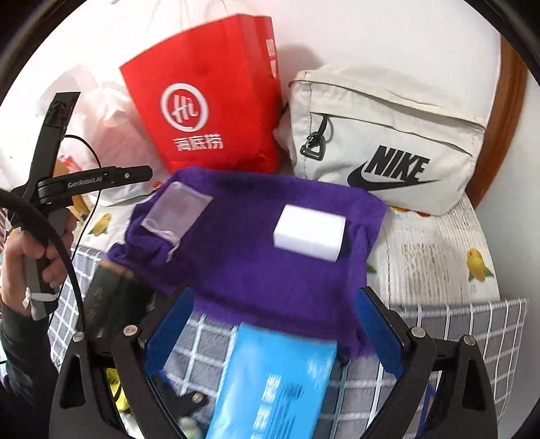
Is the beige Nike bag at (381, 145) in front of the blue packet at (270, 382), as seen from the camera?
[A] No
[B] Yes
Answer:
A
Determine whether the dark box at (108, 293) is positioned farther from the camera than the red paper bag at (203, 111).
[A] Yes
[B] No
Answer:
B
What's the camera's distance to the towel at (257, 263)?
[A] 0.258 metres
[B] 0.137 metres
Answer:
A
What depth would a depth sensor at the camera report for the point at (234, 169)?
[A] 0.637 metres
[B] 0.326 metres
Answer:
B
